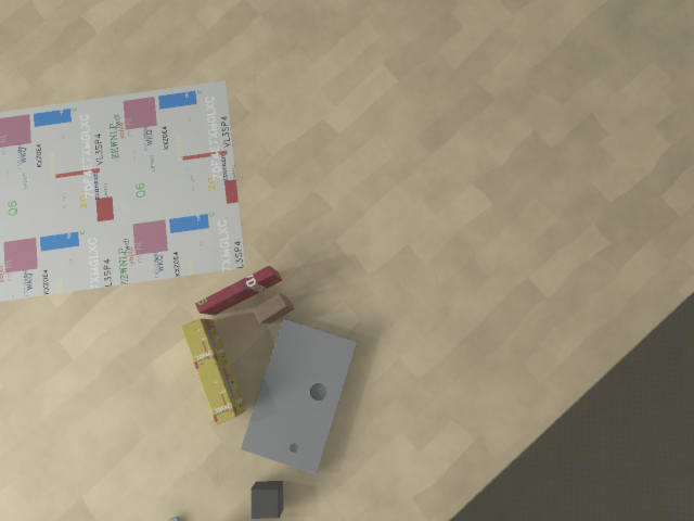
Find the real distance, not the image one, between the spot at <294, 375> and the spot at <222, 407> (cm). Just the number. 7
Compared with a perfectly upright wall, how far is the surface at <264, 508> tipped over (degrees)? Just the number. 90
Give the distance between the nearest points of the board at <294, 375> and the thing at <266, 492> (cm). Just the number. 2
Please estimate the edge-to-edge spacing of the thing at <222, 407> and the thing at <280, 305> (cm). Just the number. 5
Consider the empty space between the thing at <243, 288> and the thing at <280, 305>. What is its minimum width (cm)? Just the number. 2
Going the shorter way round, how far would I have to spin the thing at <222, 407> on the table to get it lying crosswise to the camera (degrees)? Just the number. 68
